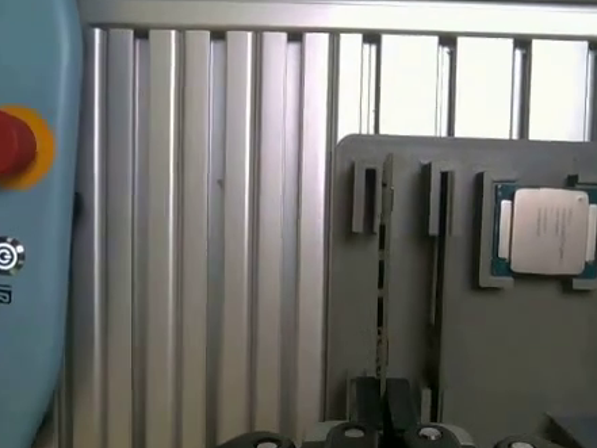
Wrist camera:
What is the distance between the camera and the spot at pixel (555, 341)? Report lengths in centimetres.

26.8

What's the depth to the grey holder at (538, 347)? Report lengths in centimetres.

26.8

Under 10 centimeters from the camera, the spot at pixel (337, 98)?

No

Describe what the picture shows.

A gripper's dark fingers reach over a grey fixture holding a computer processor and a thin upright strip, on a ribbed metal surface beside a blue control unit.

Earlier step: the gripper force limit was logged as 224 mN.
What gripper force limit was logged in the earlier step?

224 mN

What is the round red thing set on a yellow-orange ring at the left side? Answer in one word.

Button

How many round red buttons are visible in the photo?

Just one

